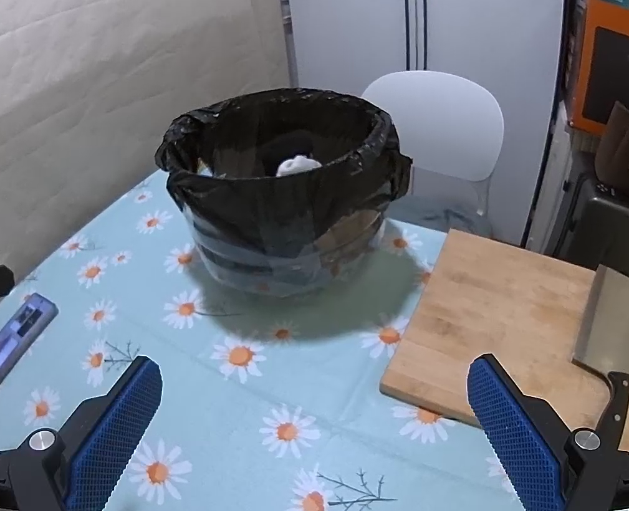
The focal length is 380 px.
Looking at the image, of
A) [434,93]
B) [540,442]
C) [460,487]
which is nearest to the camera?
[540,442]

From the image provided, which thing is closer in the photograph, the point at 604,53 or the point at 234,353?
the point at 234,353

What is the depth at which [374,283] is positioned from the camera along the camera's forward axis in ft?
1.502

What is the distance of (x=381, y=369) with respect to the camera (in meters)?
0.371

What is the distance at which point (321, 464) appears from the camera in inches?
11.89

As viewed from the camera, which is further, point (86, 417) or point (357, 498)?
point (357, 498)

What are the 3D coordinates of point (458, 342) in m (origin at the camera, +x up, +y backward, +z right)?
(-0.088, -0.363, 0.146)

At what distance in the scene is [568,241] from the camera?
2.794ft

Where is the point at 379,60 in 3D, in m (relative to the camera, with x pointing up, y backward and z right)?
(0.707, -1.251, 0.239)

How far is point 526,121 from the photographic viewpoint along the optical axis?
1131 mm

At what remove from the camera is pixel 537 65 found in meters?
0.983

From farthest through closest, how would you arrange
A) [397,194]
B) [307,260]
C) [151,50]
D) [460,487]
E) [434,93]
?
[434,93], [151,50], [397,194], [307,260], [460,487]

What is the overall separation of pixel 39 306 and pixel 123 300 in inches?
5.88

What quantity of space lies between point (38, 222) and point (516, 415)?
2.438 ft

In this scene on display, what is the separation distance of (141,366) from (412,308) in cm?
36.7

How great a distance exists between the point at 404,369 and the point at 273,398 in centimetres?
13.0

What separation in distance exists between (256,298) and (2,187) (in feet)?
1.596

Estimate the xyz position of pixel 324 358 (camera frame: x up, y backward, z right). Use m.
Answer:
(-0.106, -0.387, 0.010)

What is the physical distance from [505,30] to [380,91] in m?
0.519

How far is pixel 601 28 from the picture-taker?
61.9cm

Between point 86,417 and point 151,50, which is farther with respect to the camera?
point 151,50

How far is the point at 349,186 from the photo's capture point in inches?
12.81

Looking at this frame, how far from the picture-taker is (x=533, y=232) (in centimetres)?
130.2
